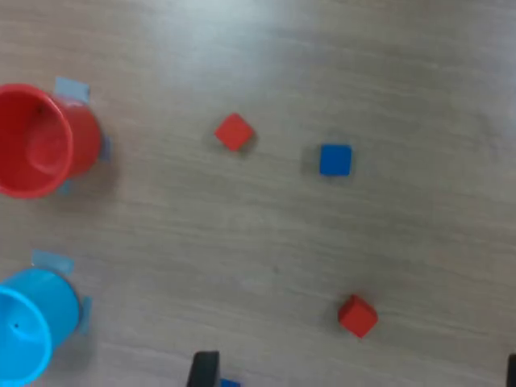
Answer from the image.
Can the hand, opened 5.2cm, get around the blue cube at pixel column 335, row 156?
Yes

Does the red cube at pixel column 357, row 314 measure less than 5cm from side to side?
Yes

